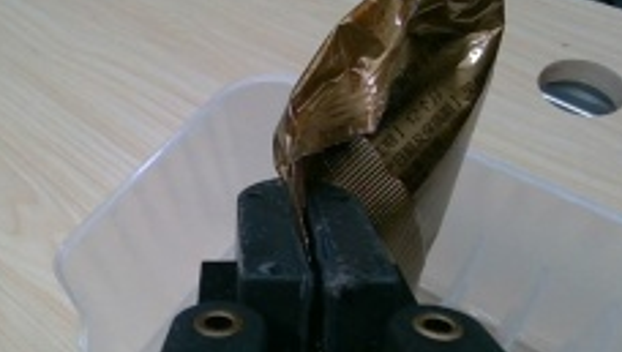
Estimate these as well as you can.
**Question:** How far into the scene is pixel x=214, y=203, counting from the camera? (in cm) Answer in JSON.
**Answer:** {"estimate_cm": 27.8}

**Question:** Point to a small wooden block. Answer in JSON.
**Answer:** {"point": null}

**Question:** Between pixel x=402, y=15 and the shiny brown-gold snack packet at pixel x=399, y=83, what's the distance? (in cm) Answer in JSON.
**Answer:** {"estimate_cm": 1.2}

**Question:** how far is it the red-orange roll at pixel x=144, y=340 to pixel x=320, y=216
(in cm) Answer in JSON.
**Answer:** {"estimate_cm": null}

